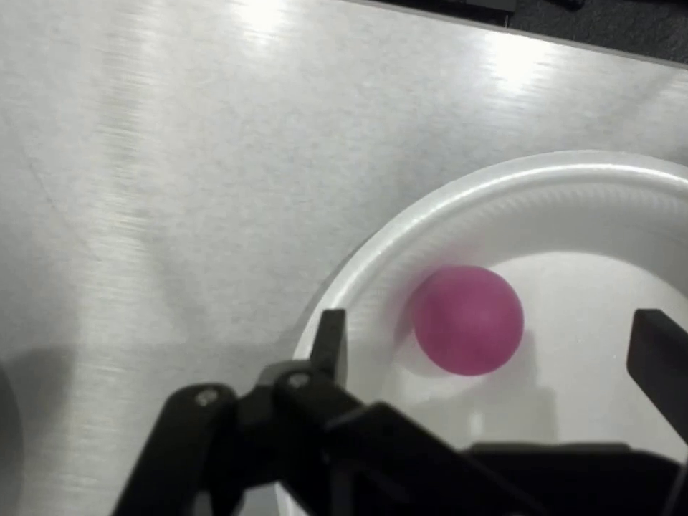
Query: Tell me the distance between the camera and the purple ball seen at [468, 319]. No need to be exact. Answer in a sentence.
Result: That's 18 cm.
Query: Can you tell if the flat white plate seen at [604, 169] is more than 10 cm away from the camera?
Result: Yes
Query: camera to the spot at [546, 388] distance pls
No need to be exact. Tell me briefly.
Result: Roughly 21 cm from the viewpoint.
Query: Need the camera-distance difference: the spot at [16, 46] minus the spot at [124, 492]. No need to be exact. Tell me briefly.
Result: Around 12 cm deeper.
Query: need distance the spot at [496, 188] to the flat white plate seen at [604, 169]
No need to be exact. Answer in a sentence.
Result: I get 4 cm.
Query: Okay, the spot at [581, 337] versus the spot at [489, 368]: which one's closer to the camera? Tell me briefly.
Result: the spot at [489, 368]
